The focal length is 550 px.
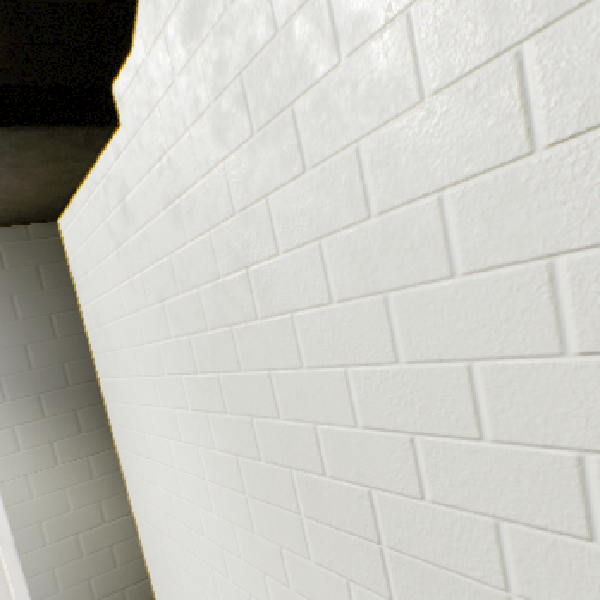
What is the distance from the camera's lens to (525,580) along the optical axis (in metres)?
1.06

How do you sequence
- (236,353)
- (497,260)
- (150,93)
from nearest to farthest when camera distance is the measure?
(497,260)
(236,353)
(150,93)

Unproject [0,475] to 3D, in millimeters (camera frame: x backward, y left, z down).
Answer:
(-3311, 1928, 1133)

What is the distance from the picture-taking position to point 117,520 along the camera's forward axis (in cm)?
365

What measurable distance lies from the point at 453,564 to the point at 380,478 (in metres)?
0.27

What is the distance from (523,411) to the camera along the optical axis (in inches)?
40.2

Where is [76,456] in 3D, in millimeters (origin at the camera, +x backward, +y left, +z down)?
(-3579, 1539, 1082)

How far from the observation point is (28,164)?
2.63 m

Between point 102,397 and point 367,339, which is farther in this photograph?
point 102,397

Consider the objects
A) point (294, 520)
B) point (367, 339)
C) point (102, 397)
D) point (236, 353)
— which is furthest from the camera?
point (102, 397)

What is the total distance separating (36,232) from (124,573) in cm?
243

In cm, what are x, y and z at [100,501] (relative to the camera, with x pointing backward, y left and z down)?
(-361, 140, 142)

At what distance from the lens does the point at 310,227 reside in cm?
147

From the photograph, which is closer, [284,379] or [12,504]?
[284,379]

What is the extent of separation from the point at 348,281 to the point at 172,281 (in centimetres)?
113

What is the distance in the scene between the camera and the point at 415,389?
1.24 metres

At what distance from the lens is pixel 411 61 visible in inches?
44.5

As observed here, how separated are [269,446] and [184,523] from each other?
4.19ft

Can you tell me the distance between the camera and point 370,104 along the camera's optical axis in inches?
48.6

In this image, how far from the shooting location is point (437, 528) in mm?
1242

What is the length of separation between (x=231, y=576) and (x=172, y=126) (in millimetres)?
1922

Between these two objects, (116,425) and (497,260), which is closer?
(497,260)

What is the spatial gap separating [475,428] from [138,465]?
2745 mm
